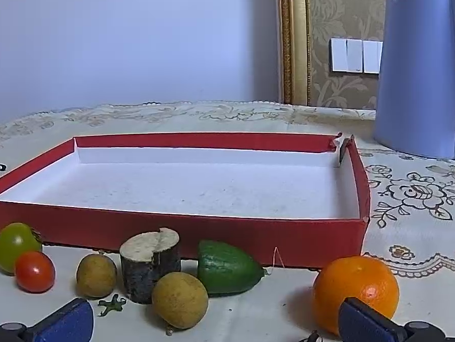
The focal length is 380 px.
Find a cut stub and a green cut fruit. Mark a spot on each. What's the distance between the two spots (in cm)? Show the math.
Cut stub: pixel (149, 256), depth ≈ 20.1 cm
Green cut fruit: pixel (227, 270), depth ≈ 20.2 cm
Offset across the image ≈ 4.3 cm
Depth offset = 20.2 - 20.1 = 0.1 cm
Straight-line distance = sqrt(offset across the image^2 + depth offset^2) = sqrt(4.3^2 + 0.1^2) = 4.3 cm
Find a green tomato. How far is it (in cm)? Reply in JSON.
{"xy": [16, 237], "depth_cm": 22.9}
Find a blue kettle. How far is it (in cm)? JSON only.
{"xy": [430, 100], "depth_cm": 39.6}
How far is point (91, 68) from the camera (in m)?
1.050
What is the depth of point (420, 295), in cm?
19.4
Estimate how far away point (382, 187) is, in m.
0.339
